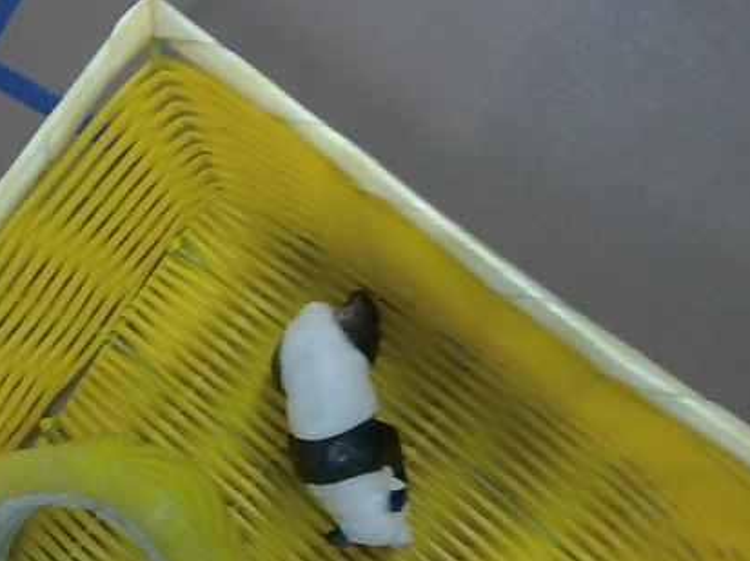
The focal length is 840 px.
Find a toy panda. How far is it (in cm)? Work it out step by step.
Location: (345, 451)
Opposite edges: (319, 301), (362, 544)
Span in pixels = sqrt((362 - 319)**2 + (544 - 301)**2) = 247 px
Actual span ~ 8.0 cm
Depth = focal length * actual span / span in pixels = 840 * 8.0 / 247 = 27.2 cm
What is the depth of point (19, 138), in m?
0.34
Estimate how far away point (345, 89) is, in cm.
32.5
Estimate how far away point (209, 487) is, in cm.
30.3
